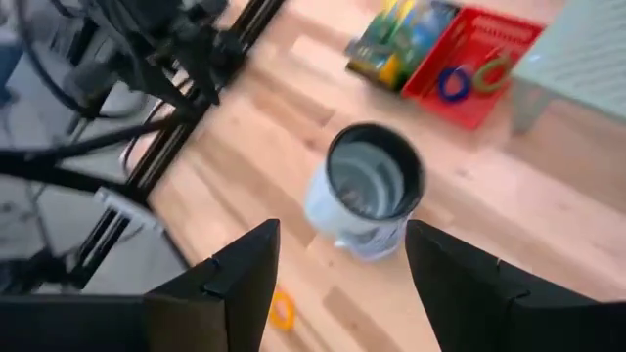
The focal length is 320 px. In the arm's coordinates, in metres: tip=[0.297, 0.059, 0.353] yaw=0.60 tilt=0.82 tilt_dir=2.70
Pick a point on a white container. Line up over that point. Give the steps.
White container: at (366, 190)
Where the gripper would land: (453, 270)
Offset right in the image ≈ -0.091 m
Offset up in the image ≈ 0.102 m
Image right, in the arm's axes = (cos(yaw), sin(yaw)) = (cos(0.60), sin(0.60)) = (0.825, 0.565)
Image up, in the arm's axes = (-sin(yaw), cos(yaw)) = (-0.565, 0.825)
Move = offset right · image right + offset up · image up = -0.091 · (0.825, 0.565) + 0.102 · (-0.565, 0.825) = (-0.133, 0.033) m
Target = tip + move = (0.297, 0.059) + (-0.133, 0.033) = (0.164, 0.092) m
Length of the move = √((-0.133)² + 0.033²) = 0.137 m
Lined up before the move (within 0.02 m)? 0.137 ≥ 0.02, so no
